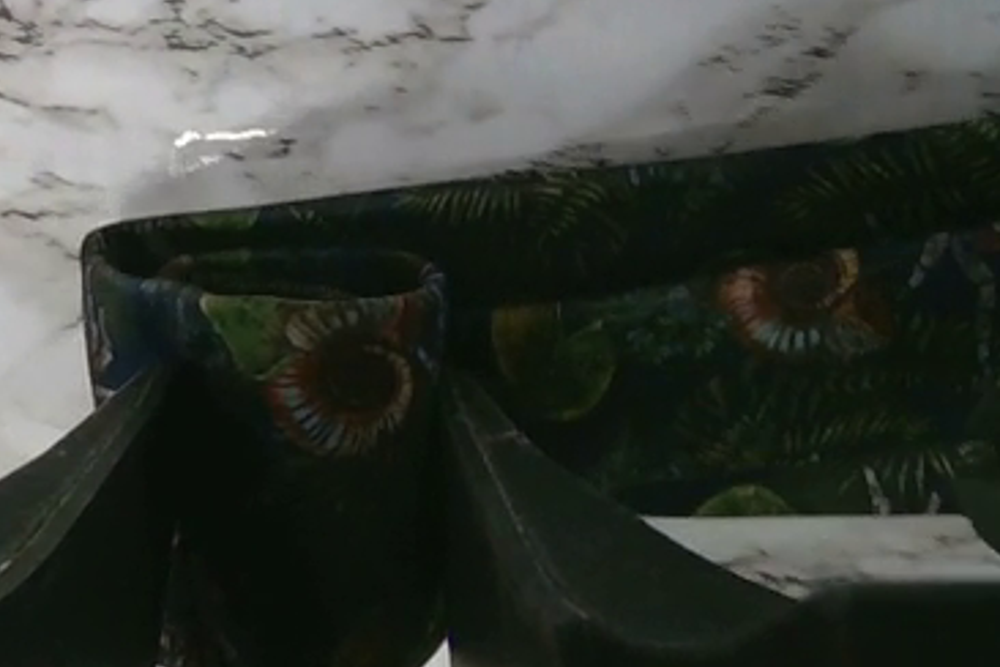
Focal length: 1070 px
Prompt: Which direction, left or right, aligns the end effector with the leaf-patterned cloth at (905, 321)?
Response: right

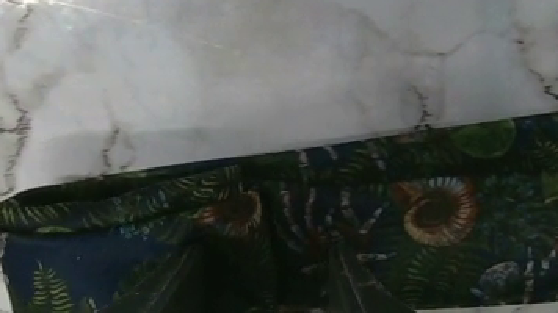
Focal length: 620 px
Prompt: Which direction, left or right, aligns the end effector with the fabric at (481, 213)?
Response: right

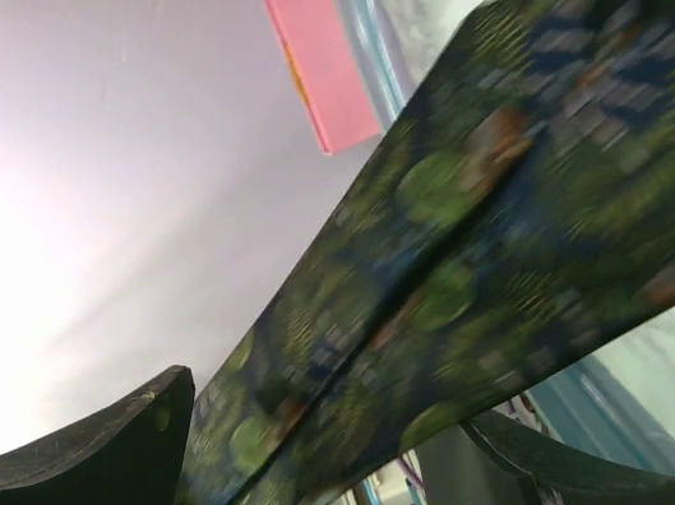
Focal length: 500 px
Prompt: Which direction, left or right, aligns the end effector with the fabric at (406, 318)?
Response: right

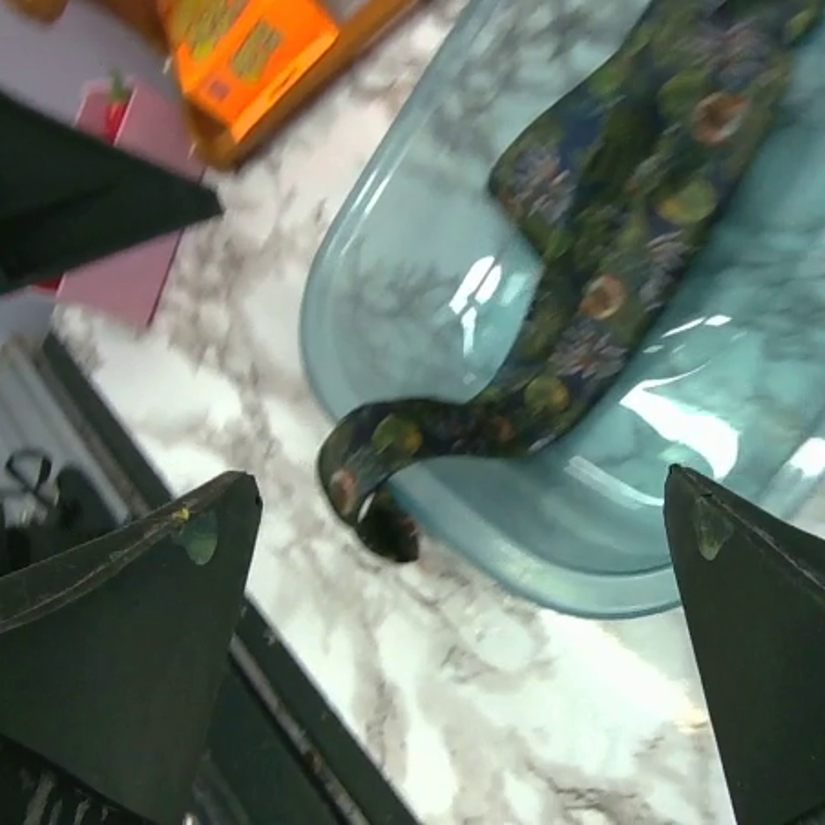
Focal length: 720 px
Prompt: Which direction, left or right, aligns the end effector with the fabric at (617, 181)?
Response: right

